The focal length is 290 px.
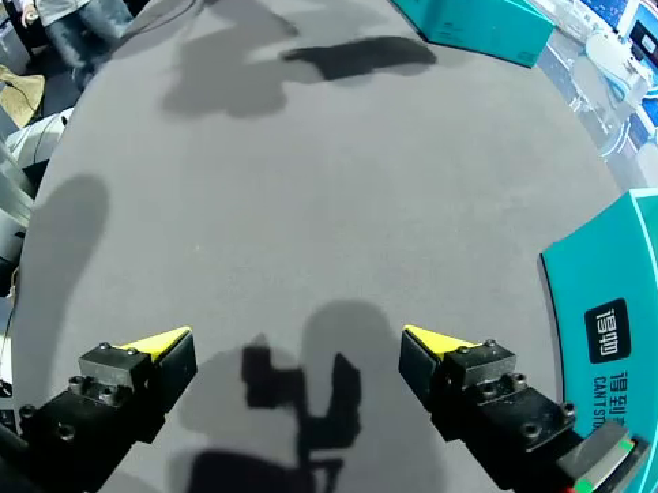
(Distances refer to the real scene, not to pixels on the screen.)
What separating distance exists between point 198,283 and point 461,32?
57.8cm

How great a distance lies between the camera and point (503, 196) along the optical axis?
0.289 meters

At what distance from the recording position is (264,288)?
0.746 feet

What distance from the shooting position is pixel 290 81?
32.4 cm

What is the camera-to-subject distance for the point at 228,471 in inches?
6.55

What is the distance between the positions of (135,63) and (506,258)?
23.65 inches

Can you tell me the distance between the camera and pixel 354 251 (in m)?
0.247

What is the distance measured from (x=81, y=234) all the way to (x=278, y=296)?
0.731 ft

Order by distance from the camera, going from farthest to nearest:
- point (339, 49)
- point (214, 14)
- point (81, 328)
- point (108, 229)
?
point (214, 14)
point (339, 49)
point (108, 229)
point (81, 328)

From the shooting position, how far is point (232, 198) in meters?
0.254

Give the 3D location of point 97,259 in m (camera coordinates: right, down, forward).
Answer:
(-0.223, 0.016, 0.215)

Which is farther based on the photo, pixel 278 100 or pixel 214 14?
pixel 214 14

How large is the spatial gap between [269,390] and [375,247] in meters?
0.147

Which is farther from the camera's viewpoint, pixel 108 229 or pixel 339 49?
pixel 339 49

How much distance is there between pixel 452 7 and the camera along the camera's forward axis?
0.334 m

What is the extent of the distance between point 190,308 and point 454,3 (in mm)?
582

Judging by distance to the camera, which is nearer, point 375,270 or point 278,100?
point 375,270

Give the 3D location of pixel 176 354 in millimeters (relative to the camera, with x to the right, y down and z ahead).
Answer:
(-54, 41, 90)

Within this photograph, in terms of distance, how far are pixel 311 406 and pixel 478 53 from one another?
2.089ft

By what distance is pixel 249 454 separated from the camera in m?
0.175

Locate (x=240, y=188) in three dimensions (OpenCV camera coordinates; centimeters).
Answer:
(-8.3, -5.4, 25.8)

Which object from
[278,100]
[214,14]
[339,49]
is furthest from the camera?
[214,14]

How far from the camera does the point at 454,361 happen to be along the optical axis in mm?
76
